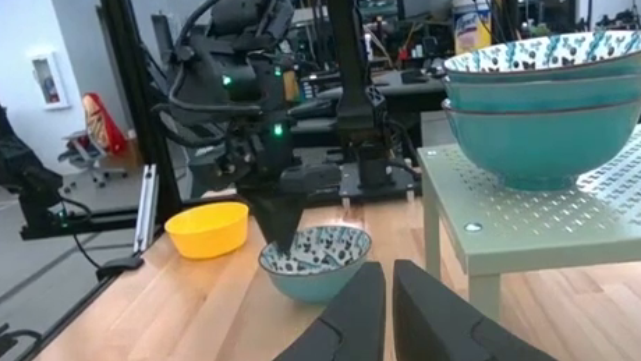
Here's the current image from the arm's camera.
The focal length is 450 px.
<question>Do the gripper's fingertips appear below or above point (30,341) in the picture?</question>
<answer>Above</answer>
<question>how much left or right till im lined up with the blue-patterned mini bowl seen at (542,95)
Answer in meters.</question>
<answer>Right by 0.089 meters</answer>
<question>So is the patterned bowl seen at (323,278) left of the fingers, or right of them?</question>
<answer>Left</answer>
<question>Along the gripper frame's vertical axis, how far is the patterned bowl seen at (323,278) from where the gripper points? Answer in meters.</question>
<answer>Down by 0.163 meters</answer>
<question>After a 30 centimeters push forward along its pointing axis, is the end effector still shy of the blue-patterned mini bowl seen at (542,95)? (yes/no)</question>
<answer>No</answer>
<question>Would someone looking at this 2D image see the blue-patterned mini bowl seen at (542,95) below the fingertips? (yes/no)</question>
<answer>No</answer>
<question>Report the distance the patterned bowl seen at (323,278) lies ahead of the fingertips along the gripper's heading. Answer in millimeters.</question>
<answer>280 millimeters</answer>
